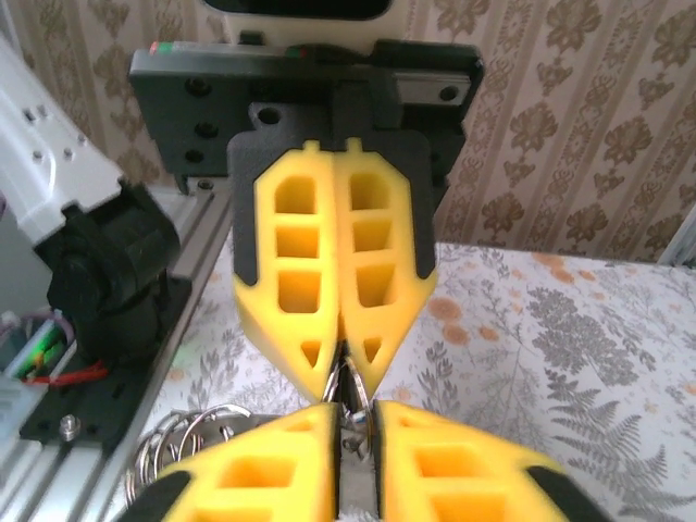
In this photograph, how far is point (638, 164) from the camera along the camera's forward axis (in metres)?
0.628

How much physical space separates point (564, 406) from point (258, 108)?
40.1 cm

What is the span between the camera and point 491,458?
0.216 ft

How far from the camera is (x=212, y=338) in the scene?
411 millimetres

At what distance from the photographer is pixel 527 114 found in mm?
587

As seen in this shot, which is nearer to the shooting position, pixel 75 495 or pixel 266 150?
pixel 266 150

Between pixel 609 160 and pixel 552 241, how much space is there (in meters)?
0.150

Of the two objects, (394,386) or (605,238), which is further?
(605,238)

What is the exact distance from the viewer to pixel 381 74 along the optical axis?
11.8cm

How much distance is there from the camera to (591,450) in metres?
0.358

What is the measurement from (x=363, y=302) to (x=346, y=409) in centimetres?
2.9

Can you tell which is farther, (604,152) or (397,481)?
(604,152)

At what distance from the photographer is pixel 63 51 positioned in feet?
1.760

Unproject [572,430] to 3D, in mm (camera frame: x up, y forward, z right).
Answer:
(-150, 373, 197)

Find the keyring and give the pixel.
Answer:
(361, 388)

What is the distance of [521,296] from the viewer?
526mm

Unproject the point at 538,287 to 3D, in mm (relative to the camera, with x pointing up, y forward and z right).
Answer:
(-35, 547, 242)

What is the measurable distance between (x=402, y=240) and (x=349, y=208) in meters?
0.016
